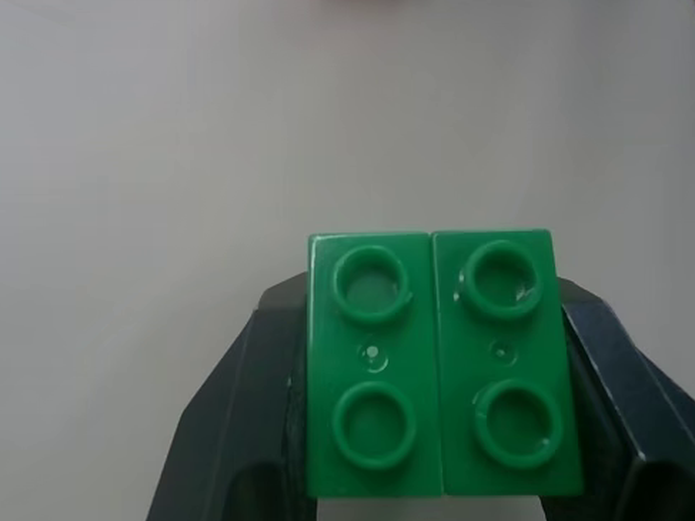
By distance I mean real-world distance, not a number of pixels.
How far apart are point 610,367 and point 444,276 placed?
23 millimetres

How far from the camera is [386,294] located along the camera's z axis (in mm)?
77

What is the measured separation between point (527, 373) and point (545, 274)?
0.01 metres

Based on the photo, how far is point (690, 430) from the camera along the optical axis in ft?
0.20

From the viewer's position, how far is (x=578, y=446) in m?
0.07

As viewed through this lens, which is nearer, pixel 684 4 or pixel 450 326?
pixel 450 326

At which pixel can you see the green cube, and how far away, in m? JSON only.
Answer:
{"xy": [438, 367], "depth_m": 0.072}

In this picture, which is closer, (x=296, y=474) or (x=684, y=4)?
(x=296, y=474)

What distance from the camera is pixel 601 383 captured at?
66mm

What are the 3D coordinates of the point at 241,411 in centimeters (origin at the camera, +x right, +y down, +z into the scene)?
(-1.2, 1.7, 6.3)

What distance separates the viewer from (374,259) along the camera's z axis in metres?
0.08

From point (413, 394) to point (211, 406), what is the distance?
0.03 metres

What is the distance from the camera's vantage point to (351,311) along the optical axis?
0.07 metres

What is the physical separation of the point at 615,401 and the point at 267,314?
0.04 meters

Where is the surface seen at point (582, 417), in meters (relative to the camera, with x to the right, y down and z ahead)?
(0.029, 0.019, 0.068)

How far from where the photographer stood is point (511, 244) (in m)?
0.08

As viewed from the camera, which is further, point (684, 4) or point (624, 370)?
point (684, 4)

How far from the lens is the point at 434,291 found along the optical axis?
0.08 m
